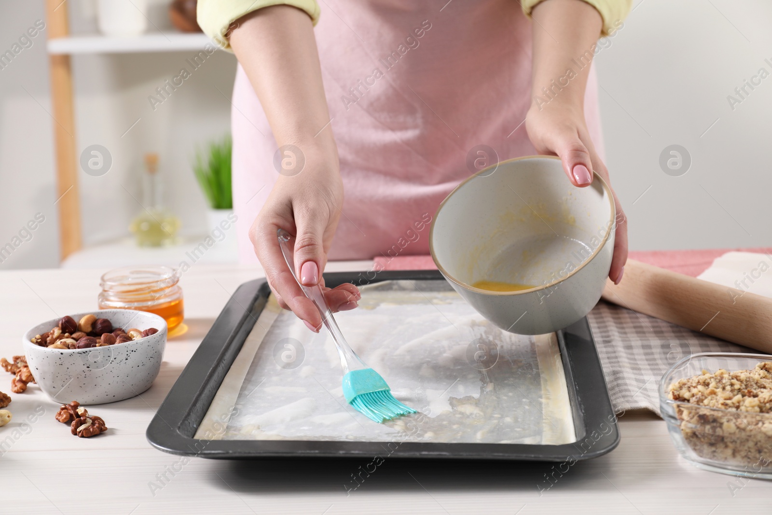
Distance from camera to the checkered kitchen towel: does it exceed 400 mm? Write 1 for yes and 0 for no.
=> 1
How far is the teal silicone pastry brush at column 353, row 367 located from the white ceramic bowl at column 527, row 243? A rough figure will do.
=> 211 mm
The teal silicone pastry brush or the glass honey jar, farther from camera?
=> The glass honey jar
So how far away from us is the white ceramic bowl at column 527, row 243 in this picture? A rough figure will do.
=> 920 mm
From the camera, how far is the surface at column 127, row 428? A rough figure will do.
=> 772 mm
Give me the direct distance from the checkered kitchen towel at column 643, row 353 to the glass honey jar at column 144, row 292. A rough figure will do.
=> 445 mm
